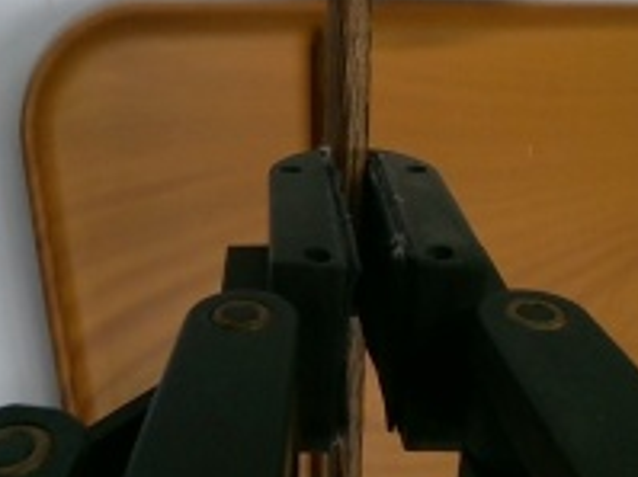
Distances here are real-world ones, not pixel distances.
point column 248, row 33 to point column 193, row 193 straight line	48 millimetres
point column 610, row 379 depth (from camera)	64 millimetres
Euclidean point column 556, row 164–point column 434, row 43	73 millimetres
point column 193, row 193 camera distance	187 millimetres
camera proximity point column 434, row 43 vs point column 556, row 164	point column 434, row 43
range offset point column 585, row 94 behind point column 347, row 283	195 millimetres
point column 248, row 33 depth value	193 millimetres
